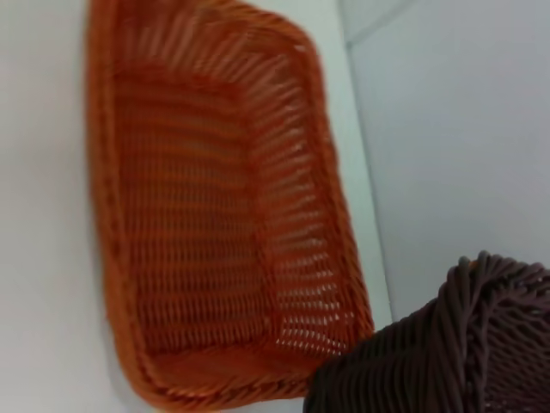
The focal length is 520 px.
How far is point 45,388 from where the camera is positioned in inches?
12.24

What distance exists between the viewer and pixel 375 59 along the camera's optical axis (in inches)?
23.70

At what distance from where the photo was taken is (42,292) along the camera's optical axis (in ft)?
1.064

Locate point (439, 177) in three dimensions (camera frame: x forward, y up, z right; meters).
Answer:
(0.536, 0.031, 0.163)

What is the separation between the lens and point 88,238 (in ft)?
1.155

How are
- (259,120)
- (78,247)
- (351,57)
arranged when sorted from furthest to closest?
1. (351,57)
2. (259,120)
3. (78,247)

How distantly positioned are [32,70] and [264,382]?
0.862 feet

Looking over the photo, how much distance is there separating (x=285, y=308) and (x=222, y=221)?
90 mm

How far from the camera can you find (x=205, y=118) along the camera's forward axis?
44.7 centimetres

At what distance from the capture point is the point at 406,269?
0.557 meters

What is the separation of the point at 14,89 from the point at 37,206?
0.083 meters

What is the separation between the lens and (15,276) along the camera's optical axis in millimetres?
318

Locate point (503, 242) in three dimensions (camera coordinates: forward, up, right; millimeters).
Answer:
(483, -32, 205)

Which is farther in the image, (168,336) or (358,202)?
(358,202)

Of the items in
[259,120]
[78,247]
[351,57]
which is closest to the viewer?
[78,247]

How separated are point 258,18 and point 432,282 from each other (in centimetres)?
30.9

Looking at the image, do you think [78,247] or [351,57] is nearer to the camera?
[78,247]

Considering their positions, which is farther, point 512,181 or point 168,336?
point 512,181

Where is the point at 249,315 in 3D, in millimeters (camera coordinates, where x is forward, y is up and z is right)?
(420, -87, -25)

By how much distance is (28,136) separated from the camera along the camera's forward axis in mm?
348

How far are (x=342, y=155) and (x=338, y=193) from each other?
0.496 feet

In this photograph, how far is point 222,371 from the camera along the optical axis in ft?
1.091

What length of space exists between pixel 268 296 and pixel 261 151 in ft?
0.422
